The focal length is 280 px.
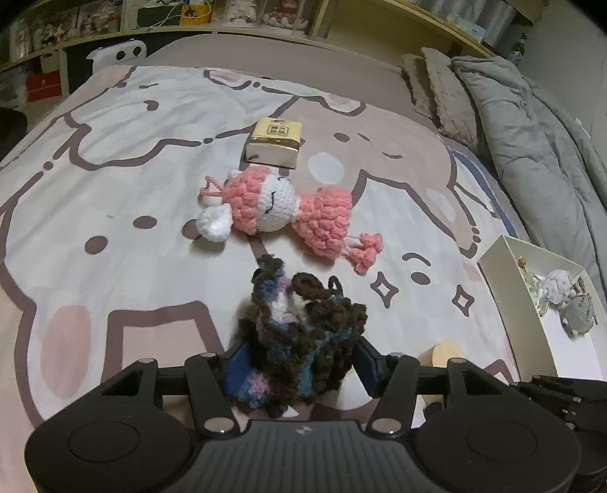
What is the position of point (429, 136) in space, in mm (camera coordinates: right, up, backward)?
(238, 267, -452)

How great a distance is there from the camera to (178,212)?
8.34 inches

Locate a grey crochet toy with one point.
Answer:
[579,315]

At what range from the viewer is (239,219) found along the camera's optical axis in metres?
0.200

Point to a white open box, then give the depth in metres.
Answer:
[512,296], 0.245 metres

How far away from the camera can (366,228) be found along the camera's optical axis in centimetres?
26.9

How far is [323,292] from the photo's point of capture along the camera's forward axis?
137 mm

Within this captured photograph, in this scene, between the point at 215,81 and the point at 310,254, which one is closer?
the point at 310,254

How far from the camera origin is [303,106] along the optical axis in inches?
15.27

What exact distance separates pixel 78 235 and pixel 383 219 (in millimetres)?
285

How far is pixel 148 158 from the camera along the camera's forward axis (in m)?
0.235

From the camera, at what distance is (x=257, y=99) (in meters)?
0.367

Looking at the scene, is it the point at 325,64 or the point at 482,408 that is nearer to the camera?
the point at 482,408

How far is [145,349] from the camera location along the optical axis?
14.4cm

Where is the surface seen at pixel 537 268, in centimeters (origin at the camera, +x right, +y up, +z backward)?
(34.9, 1.3, -31.6)

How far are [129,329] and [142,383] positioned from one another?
8.9 centimetres

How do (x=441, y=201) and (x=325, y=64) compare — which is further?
(x=325, y=64)

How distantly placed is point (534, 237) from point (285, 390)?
585mm

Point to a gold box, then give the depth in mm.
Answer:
(275, 142), 267 mm

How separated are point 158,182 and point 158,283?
0.110 metres

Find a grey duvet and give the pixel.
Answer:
(531, 132)

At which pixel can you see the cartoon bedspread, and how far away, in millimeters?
[133,189], 210 millimeters
